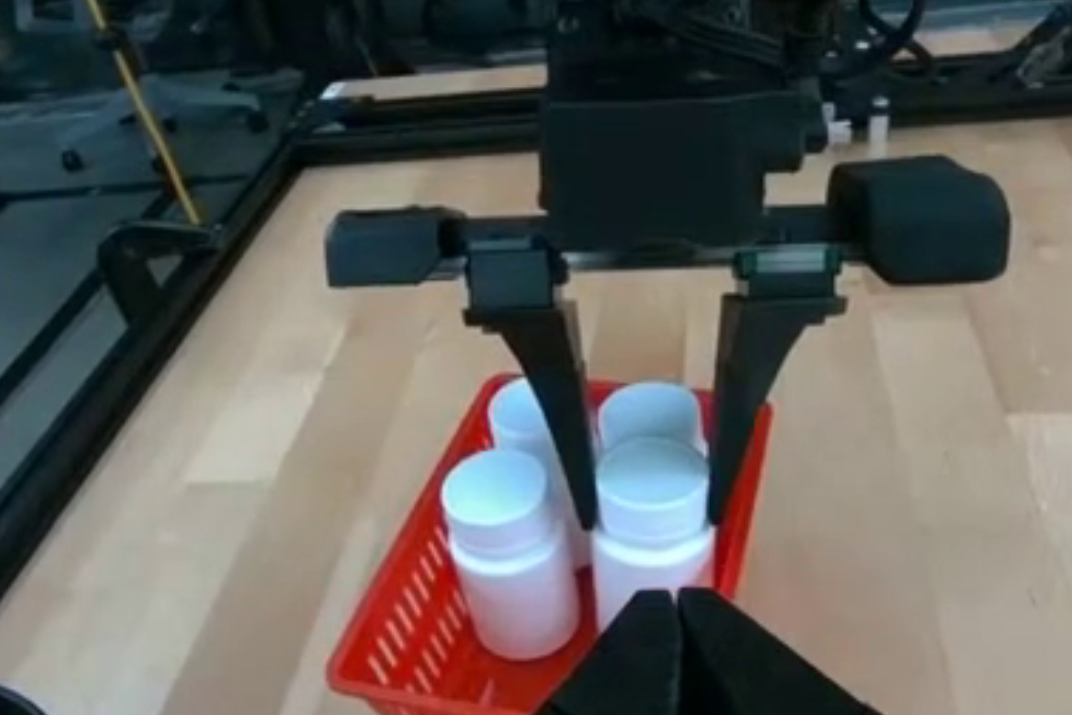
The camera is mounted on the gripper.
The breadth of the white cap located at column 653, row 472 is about 3 cm.
